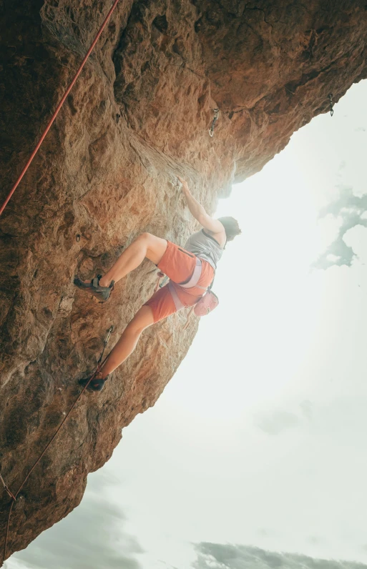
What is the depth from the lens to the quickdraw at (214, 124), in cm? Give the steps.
Edge pixels: (217, 108), (210, 137)
True size across the line of sight ~ 39.8 cm
Size in pixels = sqrt((217 - 210)**2 + (137 - 108)**2) = 30 px
Focal length ~ 380 px
Depth = focal length * true size / size in pixels = 380 * 39.8 / 30 = 504.1 cm
